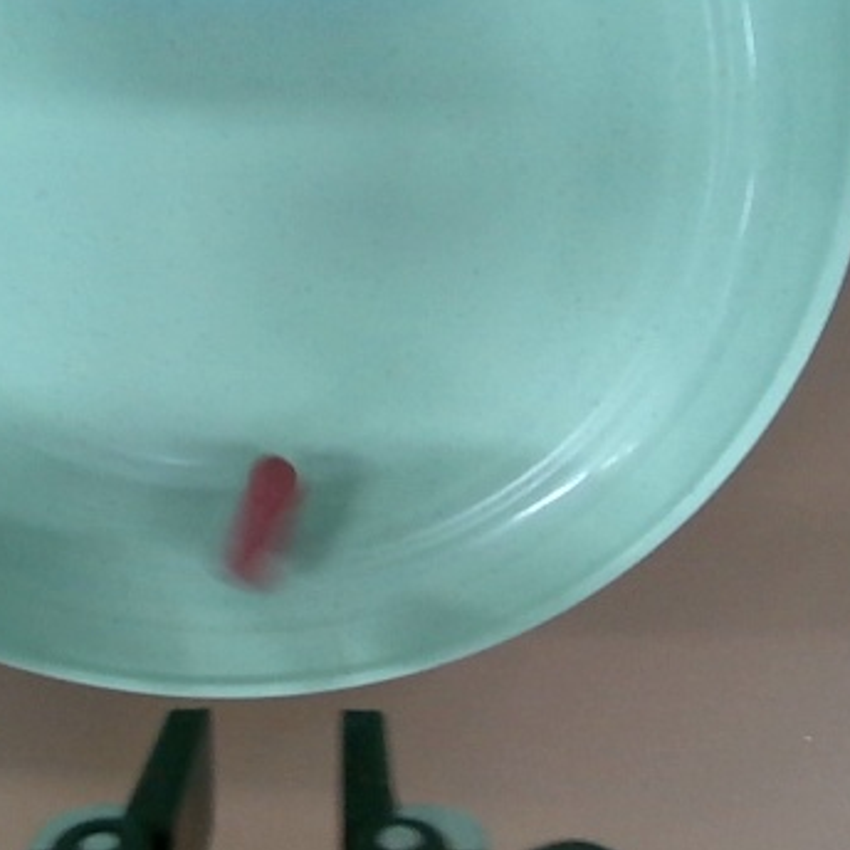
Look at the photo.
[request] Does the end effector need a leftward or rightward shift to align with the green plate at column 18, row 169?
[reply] left
